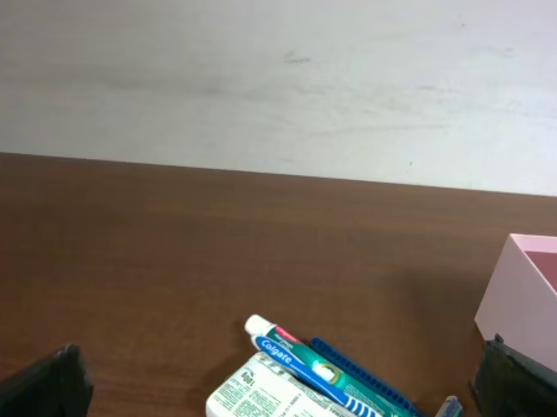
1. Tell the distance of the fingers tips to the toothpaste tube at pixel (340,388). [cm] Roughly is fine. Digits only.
20
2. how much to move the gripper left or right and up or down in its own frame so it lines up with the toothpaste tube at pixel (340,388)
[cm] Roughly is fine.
right: 4; down: 15
